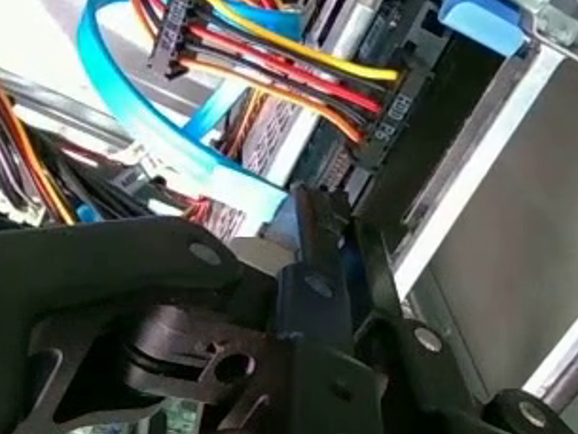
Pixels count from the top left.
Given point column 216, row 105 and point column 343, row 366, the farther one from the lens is point column 216, row 105.
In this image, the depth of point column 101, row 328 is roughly 9.8 cm.
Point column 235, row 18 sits 15.9 cm from the camera.
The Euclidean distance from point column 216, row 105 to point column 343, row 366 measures 17.7 cm.
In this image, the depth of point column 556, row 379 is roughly 18.1 cm.
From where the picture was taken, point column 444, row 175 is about 17.5 cm away.
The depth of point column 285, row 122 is 19.5 cm.
